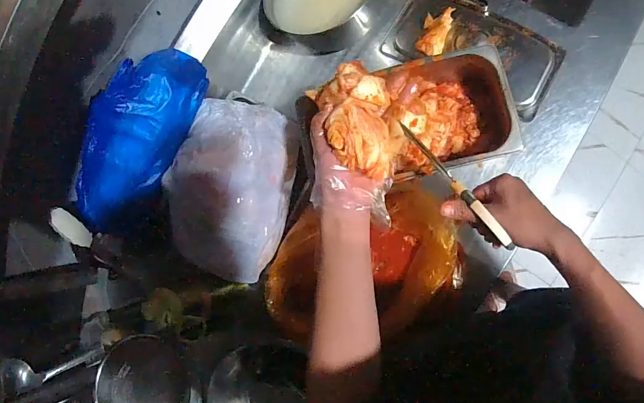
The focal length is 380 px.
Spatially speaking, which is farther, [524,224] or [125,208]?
[125,208]

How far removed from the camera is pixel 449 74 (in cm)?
53.8

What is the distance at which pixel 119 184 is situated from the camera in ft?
1.802

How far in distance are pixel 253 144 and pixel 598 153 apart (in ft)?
4.209

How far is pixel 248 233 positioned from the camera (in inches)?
24.57

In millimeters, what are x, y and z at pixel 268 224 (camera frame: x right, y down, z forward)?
(-91, 38, 636)

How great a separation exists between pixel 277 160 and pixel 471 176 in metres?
0.336

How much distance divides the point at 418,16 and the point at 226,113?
0.395 m

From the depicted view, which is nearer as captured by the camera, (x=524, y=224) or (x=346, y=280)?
(x=524, y=224)

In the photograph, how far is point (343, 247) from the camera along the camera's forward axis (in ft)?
1.411

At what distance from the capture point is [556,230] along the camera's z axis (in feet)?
1.118

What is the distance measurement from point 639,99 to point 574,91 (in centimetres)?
100.1

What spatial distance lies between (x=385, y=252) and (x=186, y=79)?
44.2 centimetres

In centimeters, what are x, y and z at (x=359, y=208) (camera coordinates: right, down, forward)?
(4.3, 0.8, 42.9)

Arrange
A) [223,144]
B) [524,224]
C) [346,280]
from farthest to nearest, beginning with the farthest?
[223,144] > [346,280] > [524,224]

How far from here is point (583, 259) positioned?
1.033 feet

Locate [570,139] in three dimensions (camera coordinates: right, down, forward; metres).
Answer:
(0.431, -0.120, 0.560)

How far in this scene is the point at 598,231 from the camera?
3.808 ft

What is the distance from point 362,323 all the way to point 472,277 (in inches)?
11.73

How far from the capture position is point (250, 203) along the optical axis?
2.015ft

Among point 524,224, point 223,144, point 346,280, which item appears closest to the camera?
point 524,224

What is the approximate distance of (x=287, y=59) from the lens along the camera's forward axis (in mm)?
751
